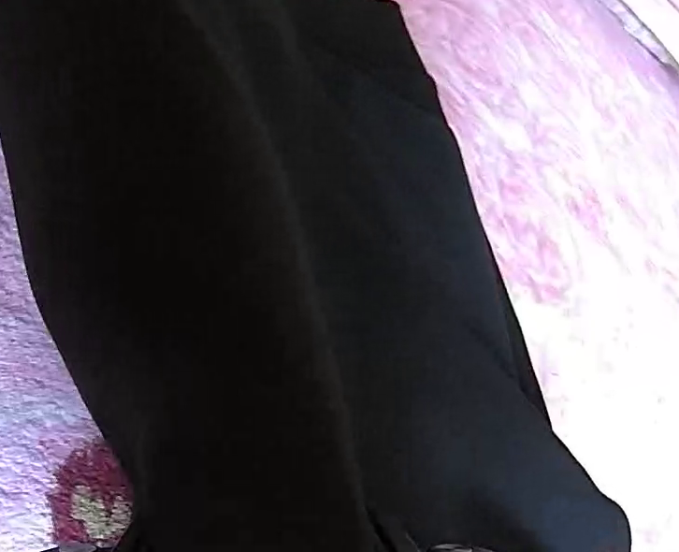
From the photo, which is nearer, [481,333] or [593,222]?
[481,333]

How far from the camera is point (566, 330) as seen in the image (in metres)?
0.442

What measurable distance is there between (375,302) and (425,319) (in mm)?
25

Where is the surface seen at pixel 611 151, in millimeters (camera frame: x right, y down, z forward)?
(262, -123, 635)

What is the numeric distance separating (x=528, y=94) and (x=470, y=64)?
76mm

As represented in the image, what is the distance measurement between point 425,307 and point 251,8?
0.153 m

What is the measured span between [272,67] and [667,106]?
29.30 inches

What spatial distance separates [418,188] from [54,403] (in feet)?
0.626

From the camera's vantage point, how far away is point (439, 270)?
30.5 centimetres

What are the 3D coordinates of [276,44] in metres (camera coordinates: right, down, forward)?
(-0.026, -0.103, 0.301)

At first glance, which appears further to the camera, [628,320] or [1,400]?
[628,320]

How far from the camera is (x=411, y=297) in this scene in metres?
0.285

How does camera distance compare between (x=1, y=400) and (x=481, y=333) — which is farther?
(x=481, y=333)

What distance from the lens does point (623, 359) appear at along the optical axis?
488 millimetres

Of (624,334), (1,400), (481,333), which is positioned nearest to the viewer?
(1,400)

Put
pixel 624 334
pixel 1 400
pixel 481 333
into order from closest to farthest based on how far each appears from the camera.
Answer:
pixel 1 400, pixel 481 333, pixel 624 334

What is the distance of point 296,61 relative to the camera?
307 mm

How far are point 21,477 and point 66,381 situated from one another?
0.114 feet

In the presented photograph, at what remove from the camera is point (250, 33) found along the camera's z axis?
296 millimetres

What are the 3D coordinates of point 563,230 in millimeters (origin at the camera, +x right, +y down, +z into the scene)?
(163, -35, 494)

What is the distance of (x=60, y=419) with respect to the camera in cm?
20.2

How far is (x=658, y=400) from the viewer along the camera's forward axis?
1.657ft

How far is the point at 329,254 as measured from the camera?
0.273 metres
